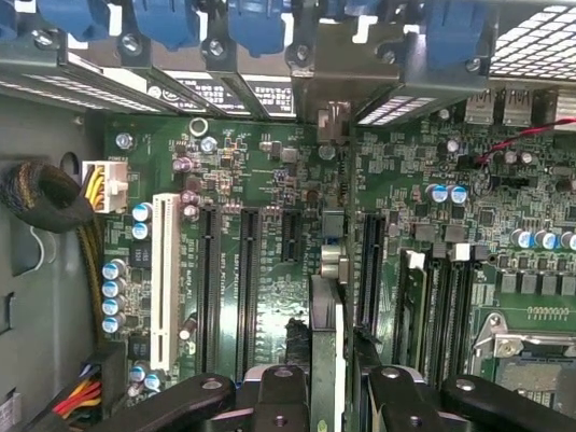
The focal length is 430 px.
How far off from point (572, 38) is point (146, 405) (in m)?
0.146

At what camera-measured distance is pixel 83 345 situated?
0.718 feet

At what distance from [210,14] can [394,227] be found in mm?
146

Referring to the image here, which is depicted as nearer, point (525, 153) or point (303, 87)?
point (303, 87)

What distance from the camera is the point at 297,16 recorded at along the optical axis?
97mm

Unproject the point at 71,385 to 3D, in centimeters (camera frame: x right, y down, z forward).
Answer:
(-9.6, 7.5, 19.4)

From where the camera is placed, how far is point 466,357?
0.219m

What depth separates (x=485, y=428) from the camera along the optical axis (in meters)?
0.090

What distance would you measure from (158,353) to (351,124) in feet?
0.473

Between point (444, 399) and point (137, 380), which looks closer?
point (444, 399)

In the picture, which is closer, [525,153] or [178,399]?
[178,399]

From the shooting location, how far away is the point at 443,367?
8.62 inches

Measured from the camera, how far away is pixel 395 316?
21.7 cm

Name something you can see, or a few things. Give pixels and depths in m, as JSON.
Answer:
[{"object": "graphics card", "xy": [328, 346], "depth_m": 0.140}, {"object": "green circuit board", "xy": [268, 159], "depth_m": 0.212}]

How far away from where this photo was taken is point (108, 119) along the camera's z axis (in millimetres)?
212

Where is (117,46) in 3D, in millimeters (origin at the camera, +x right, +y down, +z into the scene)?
(-40, -40, 101)

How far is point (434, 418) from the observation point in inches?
3.26

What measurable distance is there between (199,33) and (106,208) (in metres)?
0.122
